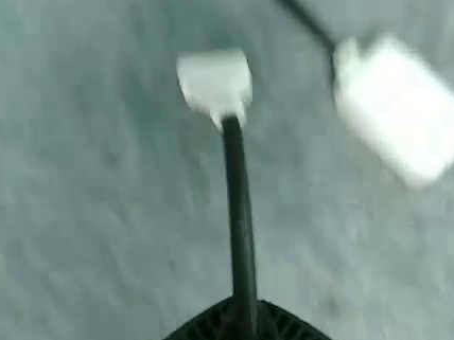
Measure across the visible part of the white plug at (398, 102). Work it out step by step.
Physical span ~ 3.5 cm
Edges: (363, 139), (430, 69)
Span in pixels = sqrt((430 - 363)**2 + (139 - 69)**2) = 97 px
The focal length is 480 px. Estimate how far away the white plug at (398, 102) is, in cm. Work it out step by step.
Depth = focal length * physical span / span in pixels = 480 * 3.5 / 97 = 17.3 cm
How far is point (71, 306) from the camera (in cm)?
16.9
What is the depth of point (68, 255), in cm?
17.0
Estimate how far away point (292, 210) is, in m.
0.181
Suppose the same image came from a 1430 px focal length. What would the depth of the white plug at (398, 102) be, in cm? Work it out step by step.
Depth = focal length * physical span / span in pixels = 1430 * 3.5 / 97 = 51.6 cm
